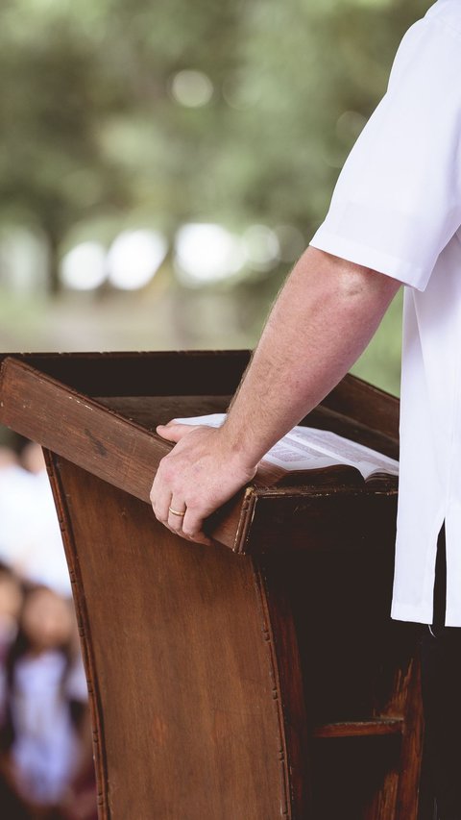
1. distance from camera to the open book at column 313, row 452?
Estimated at 181.4 cm.
